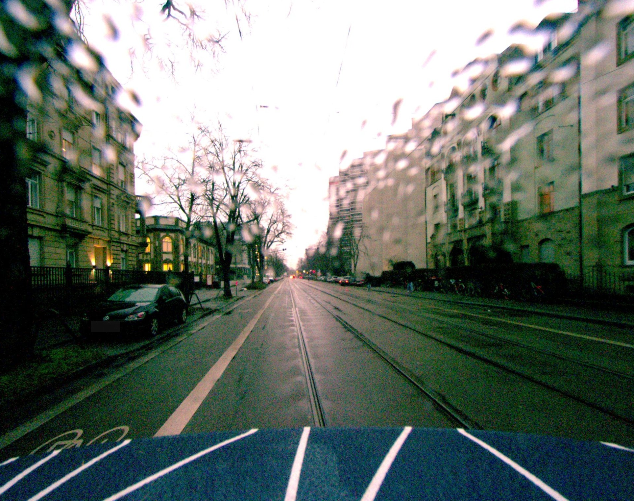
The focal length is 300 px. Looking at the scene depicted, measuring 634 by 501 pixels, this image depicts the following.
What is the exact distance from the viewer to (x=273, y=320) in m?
11.0

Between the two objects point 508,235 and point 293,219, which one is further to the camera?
point 293,219

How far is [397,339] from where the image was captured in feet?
24.6

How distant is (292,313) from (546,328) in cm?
883

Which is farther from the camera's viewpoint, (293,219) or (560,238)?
(293,219)

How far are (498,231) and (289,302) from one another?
16.8 m

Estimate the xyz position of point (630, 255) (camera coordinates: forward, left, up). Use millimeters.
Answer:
(16289, -16400, -347)

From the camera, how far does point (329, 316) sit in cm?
1178

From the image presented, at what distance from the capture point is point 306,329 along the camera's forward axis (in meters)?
9.01

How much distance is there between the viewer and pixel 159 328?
27.6 feet

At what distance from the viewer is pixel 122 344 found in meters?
7.59

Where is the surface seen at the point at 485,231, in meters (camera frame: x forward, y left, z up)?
(24.13, -13.11, 1.39)

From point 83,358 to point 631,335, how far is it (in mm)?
12920

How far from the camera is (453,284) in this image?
835 inches

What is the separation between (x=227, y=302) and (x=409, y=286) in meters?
15.0

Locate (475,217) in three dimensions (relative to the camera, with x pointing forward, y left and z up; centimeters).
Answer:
(2858, -1458, 295)

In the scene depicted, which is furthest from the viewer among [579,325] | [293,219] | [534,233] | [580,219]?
[293,219]

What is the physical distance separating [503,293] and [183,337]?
1577 cm

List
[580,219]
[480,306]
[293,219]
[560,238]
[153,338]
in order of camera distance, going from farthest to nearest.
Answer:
[293,219], [560,238], [580,219], [480,306], [153,338]

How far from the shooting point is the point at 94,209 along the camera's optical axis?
74.5 feet

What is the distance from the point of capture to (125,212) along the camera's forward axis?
26898mm

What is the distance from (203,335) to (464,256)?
2719cm
